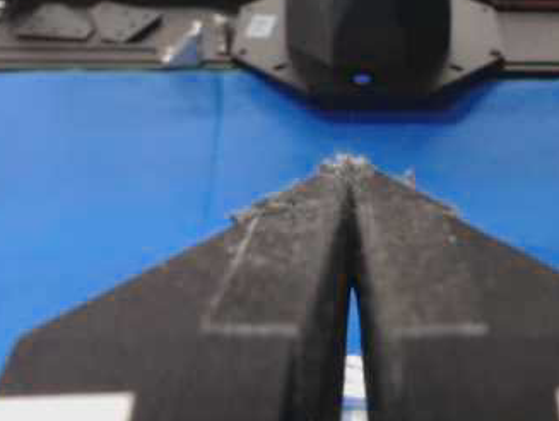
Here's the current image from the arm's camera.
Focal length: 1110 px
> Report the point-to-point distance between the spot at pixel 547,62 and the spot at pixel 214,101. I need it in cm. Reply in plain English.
~24.6 cm
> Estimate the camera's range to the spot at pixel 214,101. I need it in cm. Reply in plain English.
The spot at pixel 214,101 sits about 78.5 cm away.
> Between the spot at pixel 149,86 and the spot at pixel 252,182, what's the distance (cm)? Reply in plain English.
Approximately 15.2 cm.
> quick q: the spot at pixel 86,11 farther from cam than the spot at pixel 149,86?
Yes
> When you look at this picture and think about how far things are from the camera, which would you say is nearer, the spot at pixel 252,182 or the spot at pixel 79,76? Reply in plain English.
The spot at pixel 252,182 is nearer.
